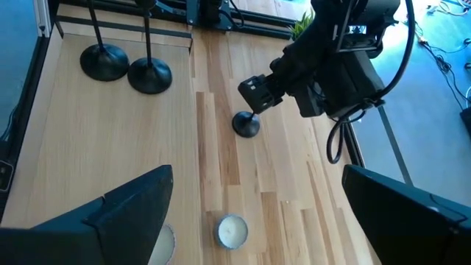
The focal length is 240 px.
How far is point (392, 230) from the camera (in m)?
0.077
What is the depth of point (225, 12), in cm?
68.2
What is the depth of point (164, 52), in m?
0.417
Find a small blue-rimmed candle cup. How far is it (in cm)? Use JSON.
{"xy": [231, 229], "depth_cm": 45.3}
